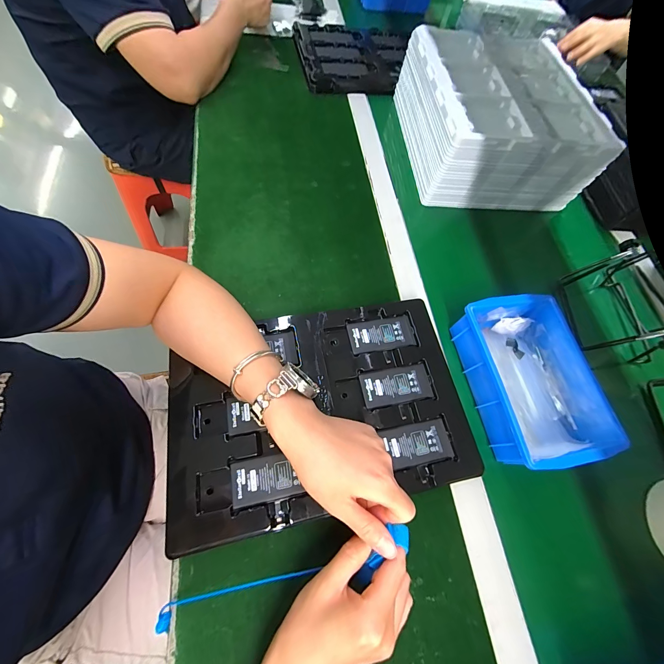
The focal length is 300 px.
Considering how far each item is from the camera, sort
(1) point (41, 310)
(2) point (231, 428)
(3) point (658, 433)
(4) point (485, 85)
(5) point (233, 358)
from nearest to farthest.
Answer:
(1) point (41, 310) → (5) point (233, 358) → (2) point (231, 428) → (3) point (658, 433) → (4) point (485, 85)

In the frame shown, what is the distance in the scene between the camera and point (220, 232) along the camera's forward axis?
45.9cm

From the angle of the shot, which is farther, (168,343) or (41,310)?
(168,343)

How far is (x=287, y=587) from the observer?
0.961 ft

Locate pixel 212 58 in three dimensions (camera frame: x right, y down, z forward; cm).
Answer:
(-22.1, -50.5, 55.6)

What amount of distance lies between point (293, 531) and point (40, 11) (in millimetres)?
940

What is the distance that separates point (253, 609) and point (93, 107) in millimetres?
983

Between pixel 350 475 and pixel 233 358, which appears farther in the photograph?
pixel 233 358

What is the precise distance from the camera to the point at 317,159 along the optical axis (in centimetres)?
55.1

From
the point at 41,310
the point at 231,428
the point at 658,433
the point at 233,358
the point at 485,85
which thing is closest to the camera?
the point at 41,310

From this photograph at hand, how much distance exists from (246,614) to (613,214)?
80.9 centimetres

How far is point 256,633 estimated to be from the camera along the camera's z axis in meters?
0.276

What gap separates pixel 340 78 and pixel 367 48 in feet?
0.469

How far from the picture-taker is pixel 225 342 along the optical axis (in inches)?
11.89

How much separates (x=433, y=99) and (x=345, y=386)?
1.569 feet

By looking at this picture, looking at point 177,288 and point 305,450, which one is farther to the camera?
point 177,288

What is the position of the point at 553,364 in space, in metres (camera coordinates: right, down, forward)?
(0.306, 0.044, 0.415)

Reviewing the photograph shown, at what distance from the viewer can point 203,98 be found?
1.867ft

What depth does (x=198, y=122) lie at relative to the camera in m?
0.555

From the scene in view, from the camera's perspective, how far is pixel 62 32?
560mm

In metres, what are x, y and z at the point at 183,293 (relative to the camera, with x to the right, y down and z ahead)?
(-0.155, -0.041, 0.314)

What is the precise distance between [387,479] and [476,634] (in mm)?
207

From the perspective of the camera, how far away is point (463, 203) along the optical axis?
0.534m
